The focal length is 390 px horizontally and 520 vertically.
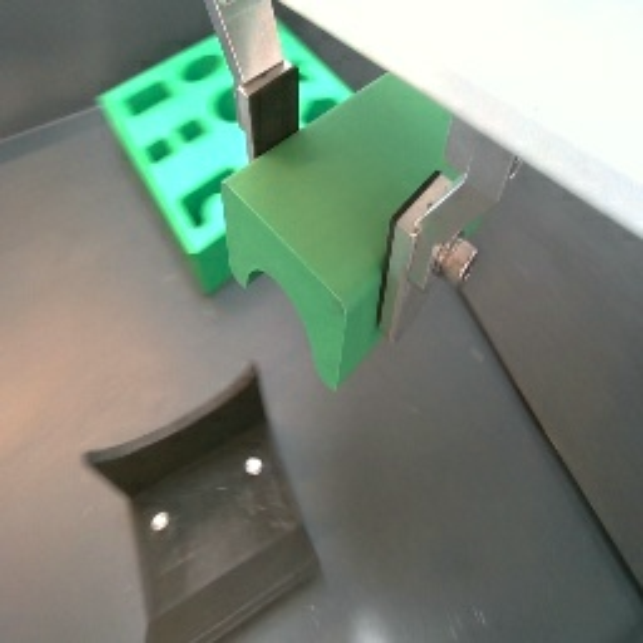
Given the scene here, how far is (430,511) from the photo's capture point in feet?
1.000

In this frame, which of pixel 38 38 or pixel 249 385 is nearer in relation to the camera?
pixel 249 385

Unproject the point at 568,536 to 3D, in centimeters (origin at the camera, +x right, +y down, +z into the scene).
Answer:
(19.4, 12.3, 29.6)

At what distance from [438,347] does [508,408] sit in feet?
0.232

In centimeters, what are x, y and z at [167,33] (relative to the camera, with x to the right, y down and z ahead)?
(-19.6, -28.9, 51.9)

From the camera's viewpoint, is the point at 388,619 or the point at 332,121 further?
the point at 388,619

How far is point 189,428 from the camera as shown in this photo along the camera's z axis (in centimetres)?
27.9

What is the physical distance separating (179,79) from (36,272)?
22.8 centimetres

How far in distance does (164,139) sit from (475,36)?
16.25 inches

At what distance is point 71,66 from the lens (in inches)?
19.37

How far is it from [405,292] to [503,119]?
53 mm

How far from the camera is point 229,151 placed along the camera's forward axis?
0.407 metres

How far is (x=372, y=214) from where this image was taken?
13.0 cm

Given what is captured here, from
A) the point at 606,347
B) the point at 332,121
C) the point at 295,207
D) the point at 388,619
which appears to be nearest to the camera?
the point at 295,207

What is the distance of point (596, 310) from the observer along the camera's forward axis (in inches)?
11.91

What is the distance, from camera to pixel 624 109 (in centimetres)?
5.8

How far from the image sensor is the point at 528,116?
0.065 metres

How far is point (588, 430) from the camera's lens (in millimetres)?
300

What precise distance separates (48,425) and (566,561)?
426 mm

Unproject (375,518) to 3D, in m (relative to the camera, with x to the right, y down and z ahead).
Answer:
(0.048, 0.115, 0.304)

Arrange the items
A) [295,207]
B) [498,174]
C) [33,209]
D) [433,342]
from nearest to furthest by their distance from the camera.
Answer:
1. [498,174]
2. [295,207]
3. [433,342]
4. [33,209]

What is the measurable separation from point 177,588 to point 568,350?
0.331 meters

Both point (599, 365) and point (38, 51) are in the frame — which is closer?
point (599, 365)
